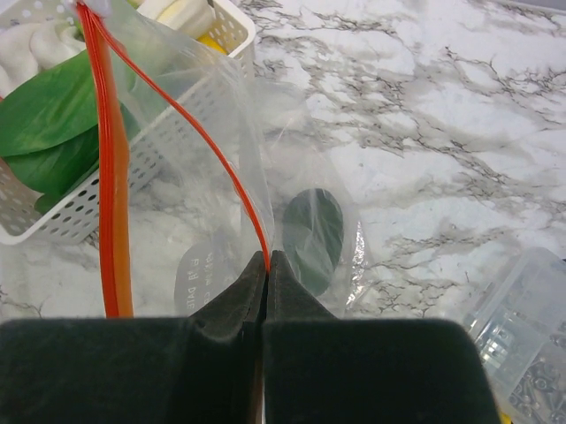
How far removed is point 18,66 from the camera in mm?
337

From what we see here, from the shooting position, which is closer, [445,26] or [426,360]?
[426,360]

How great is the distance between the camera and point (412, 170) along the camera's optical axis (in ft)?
1.23

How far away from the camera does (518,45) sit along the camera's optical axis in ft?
1.33

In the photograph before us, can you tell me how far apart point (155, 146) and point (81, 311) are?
0.18 m

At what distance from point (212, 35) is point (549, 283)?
40.3 centimetres

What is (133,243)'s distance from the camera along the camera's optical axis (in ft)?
1.20

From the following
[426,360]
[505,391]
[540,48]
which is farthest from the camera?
[540,48]

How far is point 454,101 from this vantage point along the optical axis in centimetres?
39.1

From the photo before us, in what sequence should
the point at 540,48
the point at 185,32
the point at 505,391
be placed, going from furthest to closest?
1. the point at 540,48
2. the point at 185,32
3. the point at 505,391

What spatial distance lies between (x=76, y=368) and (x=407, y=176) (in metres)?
0.38

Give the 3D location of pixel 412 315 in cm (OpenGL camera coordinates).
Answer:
(12.5, -10.0, -34.0)

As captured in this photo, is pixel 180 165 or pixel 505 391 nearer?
pixel 505 391

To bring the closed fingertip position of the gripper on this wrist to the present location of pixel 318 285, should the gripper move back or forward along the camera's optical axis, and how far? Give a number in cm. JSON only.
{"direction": "forward", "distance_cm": 19.7}

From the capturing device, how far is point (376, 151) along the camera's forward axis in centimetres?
38.0

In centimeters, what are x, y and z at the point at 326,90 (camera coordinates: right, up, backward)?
(4.8, 14.2, -40.0)

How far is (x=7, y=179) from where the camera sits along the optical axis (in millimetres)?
365

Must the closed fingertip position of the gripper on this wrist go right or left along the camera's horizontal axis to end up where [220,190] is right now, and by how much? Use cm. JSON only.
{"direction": "left", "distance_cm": 6.4}

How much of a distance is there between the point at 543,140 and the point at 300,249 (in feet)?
0.96

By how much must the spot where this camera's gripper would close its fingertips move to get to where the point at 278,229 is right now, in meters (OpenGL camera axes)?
(-0.001, 0.004, -0.214)

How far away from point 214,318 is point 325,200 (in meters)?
0.30

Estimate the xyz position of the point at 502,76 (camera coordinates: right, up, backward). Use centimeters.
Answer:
(25.1, 15.9, -39.7)

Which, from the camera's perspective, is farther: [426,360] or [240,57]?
[240,57]

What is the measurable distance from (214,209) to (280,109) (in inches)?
5.41

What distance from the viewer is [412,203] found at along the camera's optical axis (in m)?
0.37

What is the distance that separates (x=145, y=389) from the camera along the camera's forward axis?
0.098 feet

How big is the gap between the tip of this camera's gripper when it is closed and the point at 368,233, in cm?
23.0
